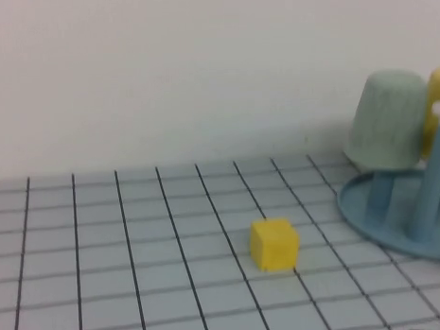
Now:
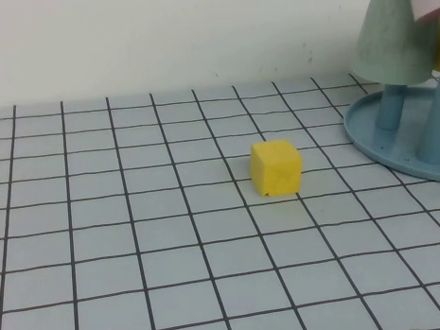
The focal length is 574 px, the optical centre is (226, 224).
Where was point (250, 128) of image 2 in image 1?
[250, 203]
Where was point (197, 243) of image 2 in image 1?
[199, 315]
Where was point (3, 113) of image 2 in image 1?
[17, 185]
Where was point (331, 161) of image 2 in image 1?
[326, 237]
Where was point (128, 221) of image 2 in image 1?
[134, 293]
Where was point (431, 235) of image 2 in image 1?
[420, 312]
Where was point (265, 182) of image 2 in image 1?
[263, 259]
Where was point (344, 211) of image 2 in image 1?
[338, 286]
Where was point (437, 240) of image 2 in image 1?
[426, 317]
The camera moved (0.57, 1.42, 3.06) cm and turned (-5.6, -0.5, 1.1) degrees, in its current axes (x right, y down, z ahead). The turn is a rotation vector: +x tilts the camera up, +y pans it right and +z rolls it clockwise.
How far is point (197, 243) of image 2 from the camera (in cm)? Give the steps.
Same point in image 1: (199, 315)
Lens distortion: small
With the camera's turn undone = (199, 315) rotated by (5.6, 0.5, -1.1) degrees = (205, 259)
Parallax in y = 259 − 243 = 16 px
Pixels from centre = 259 − 224 = 35 px
Depth = (focal length × move down − pixels from centre × move ahead) ÷ parallax = (574 × 1.42 − 35 × 3.06) ÷ 16 = (815.08 − 107.1) ÷ 16 = 707.98 ÷ 16 = 44.2 cm
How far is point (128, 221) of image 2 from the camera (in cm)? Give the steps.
Same point in image 1: (134, 293)
Lens distortion: small
With the camera's turn undone = (134, 293) rotated by (5.6, 0.5, -1.1) degrees = (141, 238)
Parallax in y = 238 − 221 = 17 px
Pixels from centre = 238 − 224 = 14 px
Depth = (focal length × move down − pixels from centre × move ahead) ÷ parallax = (574 × 1.42 − 14 × 3.06) ÷ 17 = (815.08 − 42.84) ÷ 17 = 772.24 ÷ 17 = 45.4 cm
